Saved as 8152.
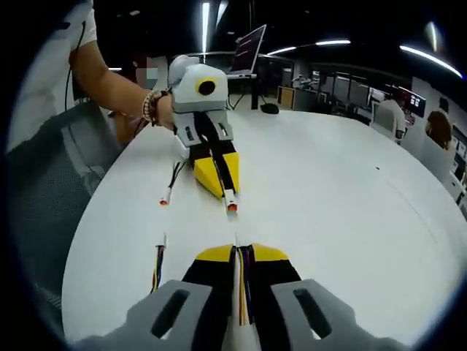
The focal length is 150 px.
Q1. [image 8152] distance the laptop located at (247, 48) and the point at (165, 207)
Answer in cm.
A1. 74.6 cm.

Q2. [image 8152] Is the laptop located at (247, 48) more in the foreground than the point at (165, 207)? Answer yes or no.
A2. No.

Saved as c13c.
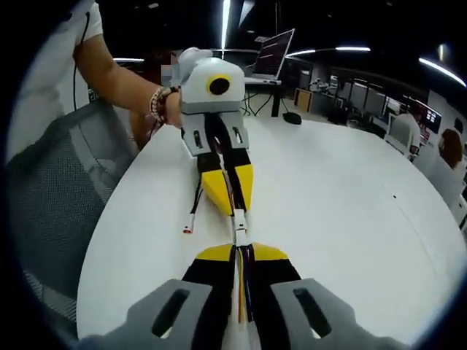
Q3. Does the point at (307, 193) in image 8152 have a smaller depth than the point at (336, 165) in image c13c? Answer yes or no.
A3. Yes.

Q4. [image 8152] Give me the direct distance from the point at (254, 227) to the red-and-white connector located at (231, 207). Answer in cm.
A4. 3.3 cm.

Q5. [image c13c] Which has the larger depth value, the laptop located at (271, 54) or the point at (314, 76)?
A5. The point at (314, 76).

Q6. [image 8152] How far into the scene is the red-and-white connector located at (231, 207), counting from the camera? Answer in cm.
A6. 16.7 cm.

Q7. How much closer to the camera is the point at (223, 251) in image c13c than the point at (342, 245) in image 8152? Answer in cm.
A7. 2.8 cm.

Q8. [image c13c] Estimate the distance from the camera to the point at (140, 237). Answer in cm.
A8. 15.8 cm.

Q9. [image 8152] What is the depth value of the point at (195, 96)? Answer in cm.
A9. 17.6 cm.

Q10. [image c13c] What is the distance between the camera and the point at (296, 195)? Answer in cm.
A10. 23.2 cm.

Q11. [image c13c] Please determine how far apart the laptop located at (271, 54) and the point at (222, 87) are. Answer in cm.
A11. 59.4 cm.

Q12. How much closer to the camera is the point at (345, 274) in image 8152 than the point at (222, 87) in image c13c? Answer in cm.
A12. 4.5 cm.

